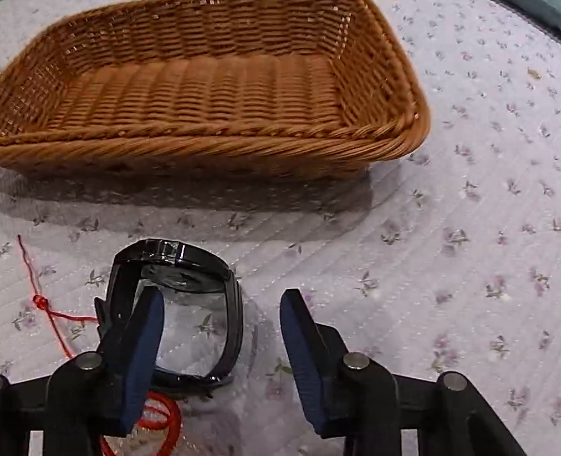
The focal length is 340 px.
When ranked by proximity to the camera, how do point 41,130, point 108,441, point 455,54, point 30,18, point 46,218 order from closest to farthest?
point 108,441 < point 46,218 < point 41,130 < point 455,54 < point 30,18

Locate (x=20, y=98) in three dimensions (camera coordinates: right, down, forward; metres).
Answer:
(-0.199, -0.101, 0.194)

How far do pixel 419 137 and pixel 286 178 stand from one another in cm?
7.8

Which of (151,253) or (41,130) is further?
(41,130)

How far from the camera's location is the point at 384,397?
0.231ft

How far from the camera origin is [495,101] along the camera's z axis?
270 millimetres

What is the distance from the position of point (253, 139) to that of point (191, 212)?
72 millimetres

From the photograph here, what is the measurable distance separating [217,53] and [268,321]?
0.721ft

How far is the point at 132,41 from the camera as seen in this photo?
0.25 m

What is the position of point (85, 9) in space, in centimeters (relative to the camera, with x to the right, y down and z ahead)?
(-28.7, -34.0, 38.1)

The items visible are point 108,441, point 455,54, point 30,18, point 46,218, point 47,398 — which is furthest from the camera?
point 30,18

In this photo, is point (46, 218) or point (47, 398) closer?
point (47, 398)

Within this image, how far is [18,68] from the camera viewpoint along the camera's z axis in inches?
7.42

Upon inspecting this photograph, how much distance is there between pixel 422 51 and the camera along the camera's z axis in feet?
1.02

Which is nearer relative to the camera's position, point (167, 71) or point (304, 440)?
point (304, 440)

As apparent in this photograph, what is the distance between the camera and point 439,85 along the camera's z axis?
25.8 cm

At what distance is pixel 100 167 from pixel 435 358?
204 mm

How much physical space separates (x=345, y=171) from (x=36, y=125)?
0.23 m

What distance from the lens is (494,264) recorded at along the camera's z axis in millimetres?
160

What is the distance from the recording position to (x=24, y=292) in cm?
14.6

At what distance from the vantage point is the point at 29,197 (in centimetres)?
18.4

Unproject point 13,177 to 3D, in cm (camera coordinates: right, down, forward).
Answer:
(-19.5, -3.5, 19.3)

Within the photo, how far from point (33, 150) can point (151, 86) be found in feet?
0.41
